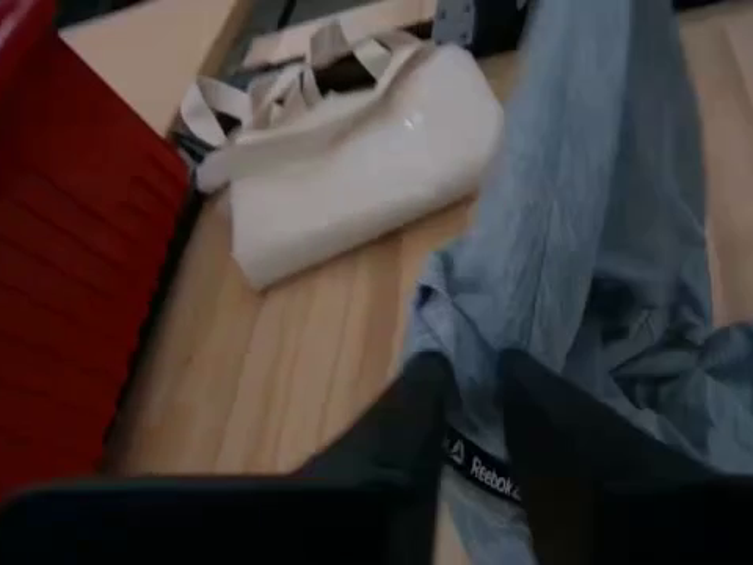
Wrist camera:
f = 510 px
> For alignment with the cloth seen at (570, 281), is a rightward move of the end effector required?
yes
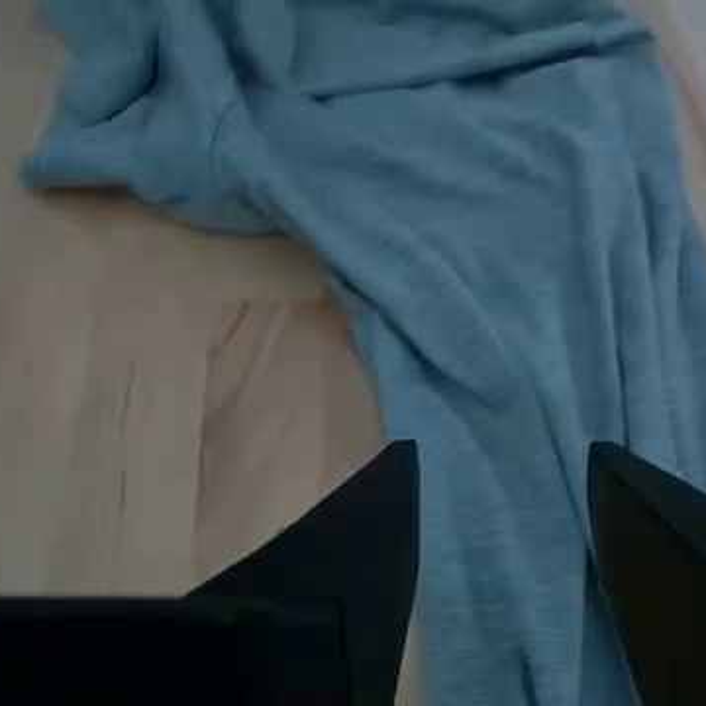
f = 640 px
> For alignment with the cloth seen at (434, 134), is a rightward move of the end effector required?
no
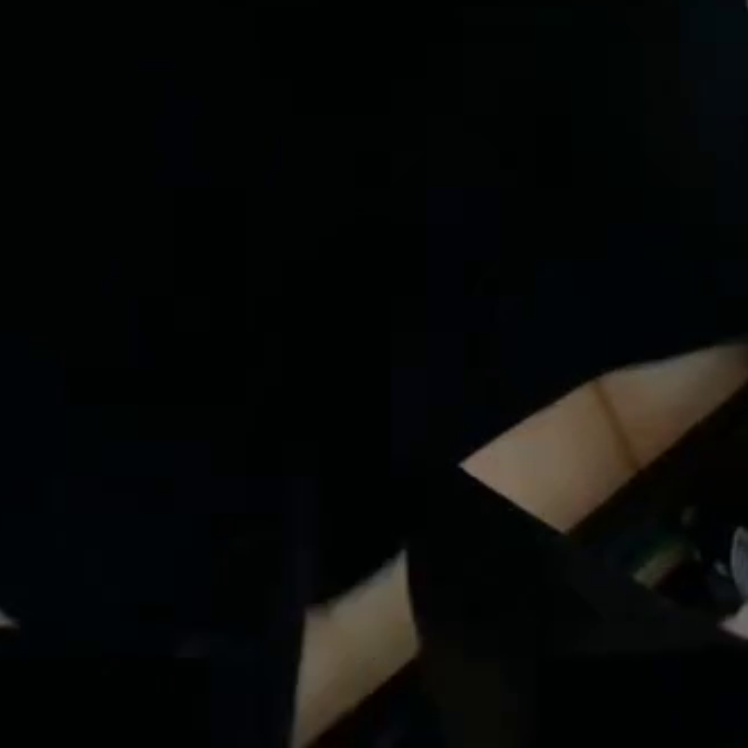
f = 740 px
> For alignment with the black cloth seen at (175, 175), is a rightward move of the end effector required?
no
